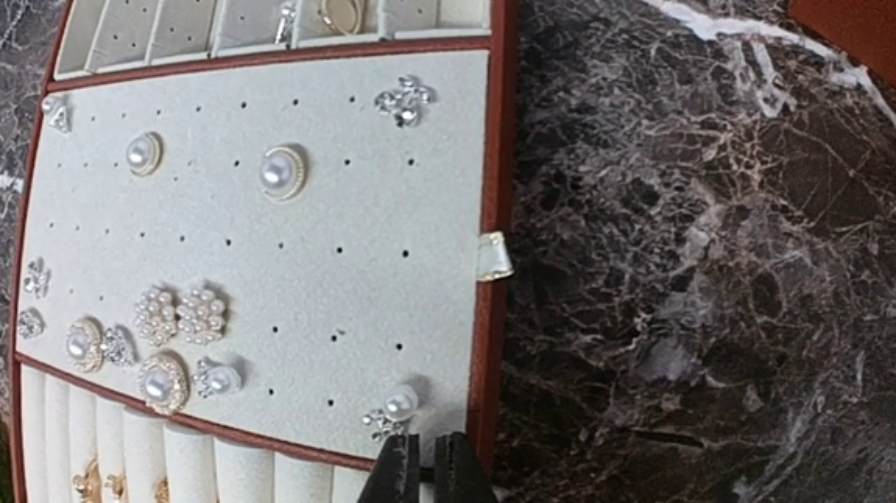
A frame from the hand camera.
1. The cream-lined tray located at <275, 179> is the target. How far do I shift sideways and vertically to align? Give it in centimetres. Roughly is fine.
3 centimeters left and 4 centimeters up
2. With 2 centimeters more along my pointing direction, would I still be short of the cream-lined tray located at <275, 179>? (yes/no)
yes
